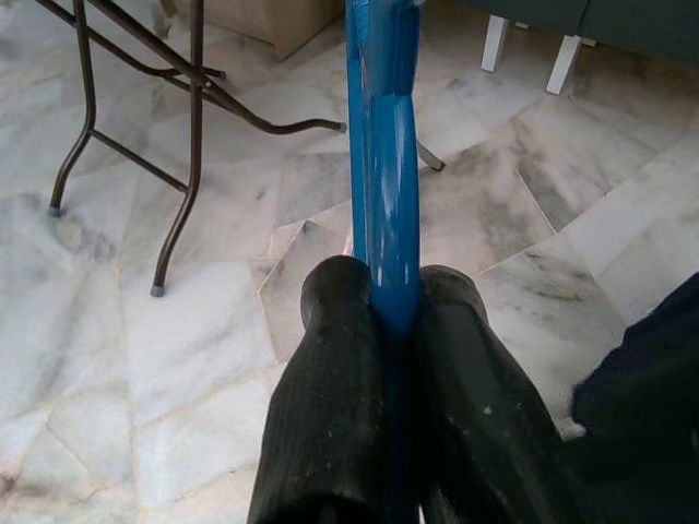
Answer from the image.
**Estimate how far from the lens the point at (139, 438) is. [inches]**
30.6 inches.

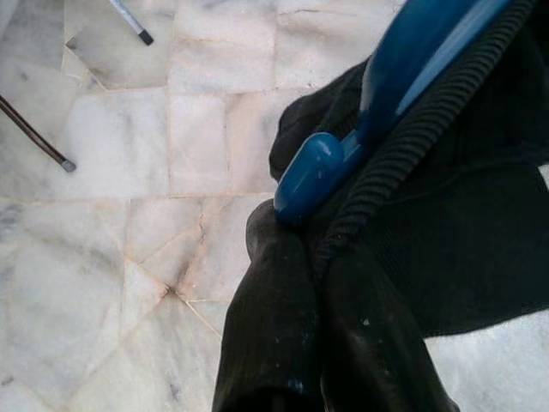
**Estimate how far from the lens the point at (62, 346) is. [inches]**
31.5 inches.

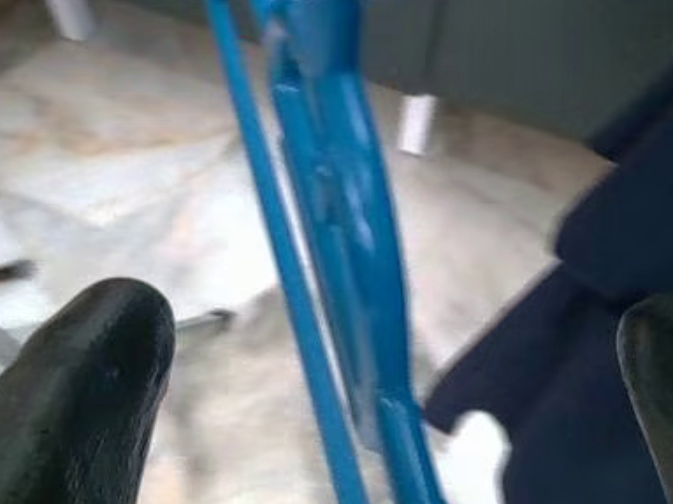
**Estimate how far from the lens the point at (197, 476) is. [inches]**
31.5 inches.

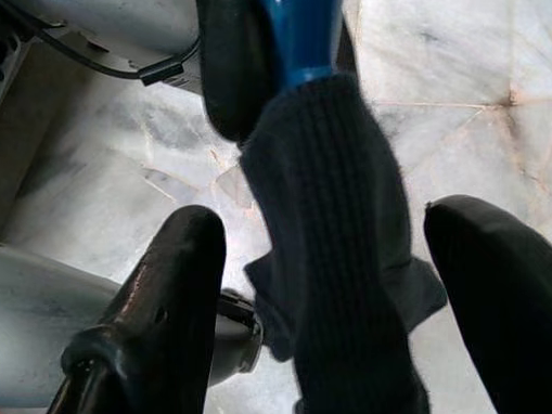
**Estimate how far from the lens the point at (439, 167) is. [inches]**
32.5 inches.

